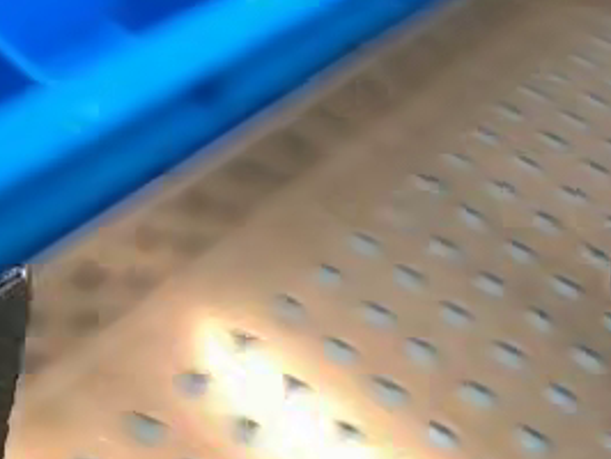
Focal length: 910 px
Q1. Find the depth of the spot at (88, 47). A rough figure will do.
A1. 10in

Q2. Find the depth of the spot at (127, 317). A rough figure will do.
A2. 8in

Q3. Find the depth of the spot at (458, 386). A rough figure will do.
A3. 9in

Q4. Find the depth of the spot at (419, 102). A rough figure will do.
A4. 11in

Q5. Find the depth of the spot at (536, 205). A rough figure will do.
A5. 11in

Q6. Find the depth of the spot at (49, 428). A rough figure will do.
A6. 8in

